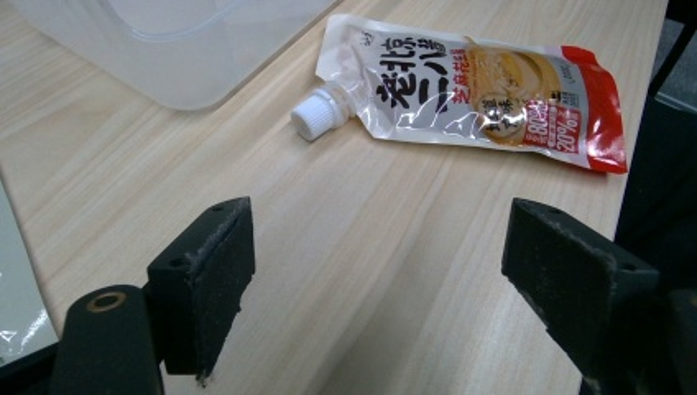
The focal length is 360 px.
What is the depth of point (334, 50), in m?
0.198
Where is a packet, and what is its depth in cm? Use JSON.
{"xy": [436, 86], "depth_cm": 17.6}
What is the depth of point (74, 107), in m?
0.176
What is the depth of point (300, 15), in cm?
19.9
